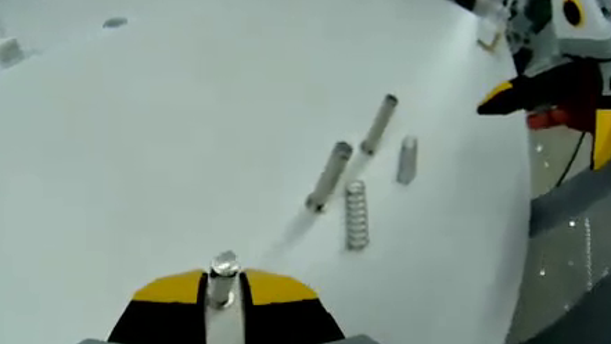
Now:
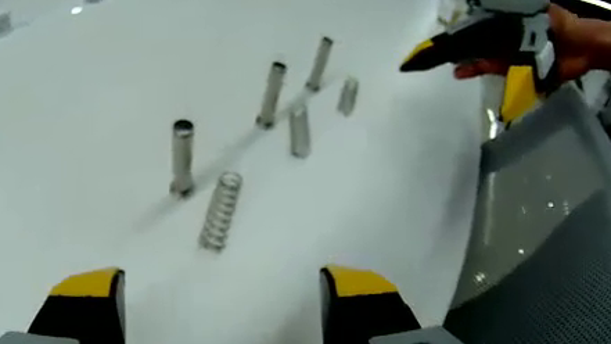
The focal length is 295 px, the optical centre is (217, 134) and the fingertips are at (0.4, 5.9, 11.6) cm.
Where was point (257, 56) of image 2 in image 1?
[297, 84]
